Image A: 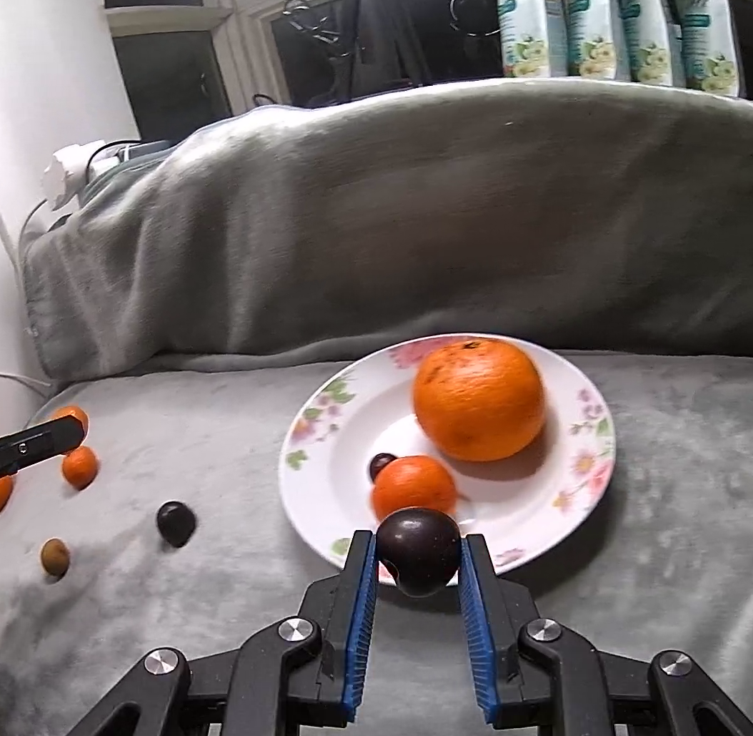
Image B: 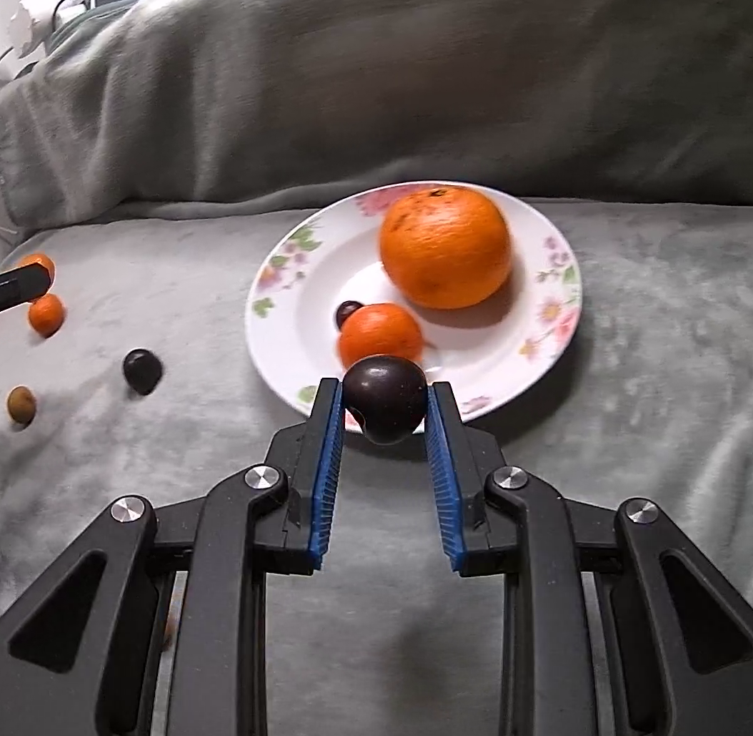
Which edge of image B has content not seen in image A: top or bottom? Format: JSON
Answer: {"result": "bottom"}
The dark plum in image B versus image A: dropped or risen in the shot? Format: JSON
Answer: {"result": "risen"}
